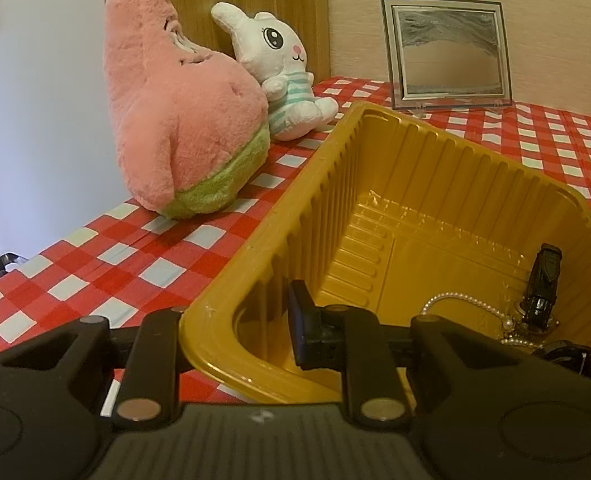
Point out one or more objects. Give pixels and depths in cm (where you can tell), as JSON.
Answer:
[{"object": "pink star plush", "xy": [172, 103], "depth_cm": 29.9}, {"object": "white bunny plush", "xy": [284, 70], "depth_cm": 46.3}, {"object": "yellow plastic tray", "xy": [384, 147], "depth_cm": 31.8}, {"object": "black hair clip", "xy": [543, 281], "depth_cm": 23.5}, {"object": "pearl bracelet", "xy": [467, 301]}]

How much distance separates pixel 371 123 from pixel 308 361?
246mm

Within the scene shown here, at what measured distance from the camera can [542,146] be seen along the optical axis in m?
0.49

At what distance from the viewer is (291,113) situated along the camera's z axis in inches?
18.33

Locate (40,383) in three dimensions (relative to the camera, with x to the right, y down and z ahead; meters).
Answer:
(-0.045, 0.028, 0.062)

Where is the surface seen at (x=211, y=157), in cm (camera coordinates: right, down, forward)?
(-6.8, -6.6, 32.6)

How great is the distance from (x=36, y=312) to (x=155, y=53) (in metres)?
0.23

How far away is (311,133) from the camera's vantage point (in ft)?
1.75

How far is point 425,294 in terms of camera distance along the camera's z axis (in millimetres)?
255

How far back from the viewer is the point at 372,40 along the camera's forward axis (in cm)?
72.7

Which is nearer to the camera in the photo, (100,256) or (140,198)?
(140,198)

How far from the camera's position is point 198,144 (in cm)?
31.5

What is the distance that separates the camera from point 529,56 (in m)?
0.60

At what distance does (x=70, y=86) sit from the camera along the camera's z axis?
16.80 inches

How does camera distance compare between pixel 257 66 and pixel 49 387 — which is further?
pixel 257 66

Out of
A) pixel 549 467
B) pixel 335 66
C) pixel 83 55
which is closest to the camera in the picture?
pixel 549 467

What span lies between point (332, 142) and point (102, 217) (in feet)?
0.84

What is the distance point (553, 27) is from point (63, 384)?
0.79 m
